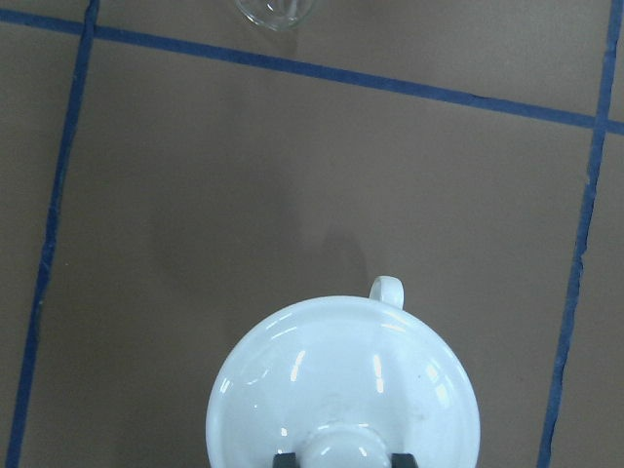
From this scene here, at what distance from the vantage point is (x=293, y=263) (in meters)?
0.345

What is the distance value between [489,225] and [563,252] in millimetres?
60

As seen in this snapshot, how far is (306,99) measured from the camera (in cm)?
34.7

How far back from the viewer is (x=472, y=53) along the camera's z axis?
1.143ft

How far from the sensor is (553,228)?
346 mm

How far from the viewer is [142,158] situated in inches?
13.58

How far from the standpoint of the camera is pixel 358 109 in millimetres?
347

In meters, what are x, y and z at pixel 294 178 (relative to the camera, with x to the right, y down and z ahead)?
(-0.013, -0.044, 0.346)

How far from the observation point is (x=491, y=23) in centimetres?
34.9

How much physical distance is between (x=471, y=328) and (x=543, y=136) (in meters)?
0.157

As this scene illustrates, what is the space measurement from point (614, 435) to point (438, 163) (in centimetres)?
25.0

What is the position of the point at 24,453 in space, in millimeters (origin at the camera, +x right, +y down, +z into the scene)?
(-218, 165, 341)

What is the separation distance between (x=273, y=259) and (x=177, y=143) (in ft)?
0.376

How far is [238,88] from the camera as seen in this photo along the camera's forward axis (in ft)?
1.137

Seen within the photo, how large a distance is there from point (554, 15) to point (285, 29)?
20.9 centimetres

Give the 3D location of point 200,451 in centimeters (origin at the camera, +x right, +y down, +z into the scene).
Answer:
(-8.4, 16.3, 34.2)

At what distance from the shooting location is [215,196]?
1.132 ft

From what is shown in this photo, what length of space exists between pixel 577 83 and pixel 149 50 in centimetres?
33.1
